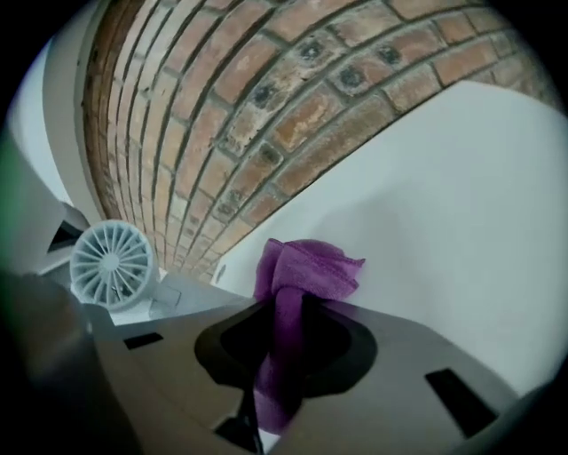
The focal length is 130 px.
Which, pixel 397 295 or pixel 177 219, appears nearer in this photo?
pixel 397 295

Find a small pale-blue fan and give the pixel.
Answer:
[112, 264]

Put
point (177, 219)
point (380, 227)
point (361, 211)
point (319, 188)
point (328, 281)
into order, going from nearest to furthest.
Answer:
1. point (328, 281)
2. point (380, 227)
3. point (361, 211)
4. point (319, 188)
5. point (177, 219)

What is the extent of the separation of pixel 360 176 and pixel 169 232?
1.988 ft

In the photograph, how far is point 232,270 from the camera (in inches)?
13.83

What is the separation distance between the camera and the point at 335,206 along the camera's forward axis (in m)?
0.176

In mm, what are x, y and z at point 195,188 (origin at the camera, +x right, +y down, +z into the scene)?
(-212, -96, 270)

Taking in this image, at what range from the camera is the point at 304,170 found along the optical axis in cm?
22.4

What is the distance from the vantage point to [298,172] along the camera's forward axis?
0.229 metres

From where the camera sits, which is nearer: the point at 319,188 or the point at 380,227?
the point at 380,227

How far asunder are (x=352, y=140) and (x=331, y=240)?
0.533ft

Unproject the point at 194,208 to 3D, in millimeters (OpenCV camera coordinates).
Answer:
(-246, -58, 315)

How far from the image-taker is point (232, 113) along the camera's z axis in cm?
16.1

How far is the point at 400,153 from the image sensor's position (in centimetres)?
12.2

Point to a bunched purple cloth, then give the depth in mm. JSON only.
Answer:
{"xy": [303, 266], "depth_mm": 99}

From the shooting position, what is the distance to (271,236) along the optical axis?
0.888ft

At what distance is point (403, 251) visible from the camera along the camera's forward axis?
0.090 m

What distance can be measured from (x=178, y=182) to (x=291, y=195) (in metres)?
0.270

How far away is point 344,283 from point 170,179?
396mm
